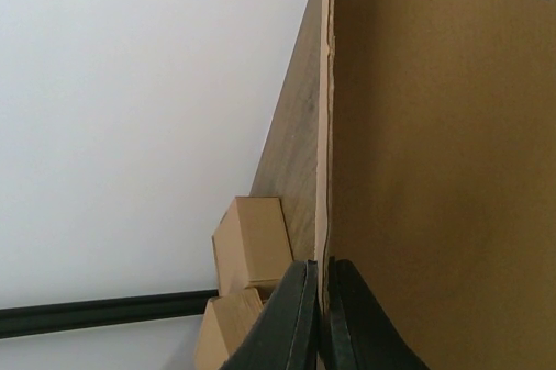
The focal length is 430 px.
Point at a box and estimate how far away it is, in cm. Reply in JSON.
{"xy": [251, 238], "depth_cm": 51.3}
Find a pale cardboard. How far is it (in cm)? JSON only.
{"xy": [475, 194], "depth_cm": 15.8}
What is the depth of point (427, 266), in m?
0.145
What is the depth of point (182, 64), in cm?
56.2
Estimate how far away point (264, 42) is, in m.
0.595
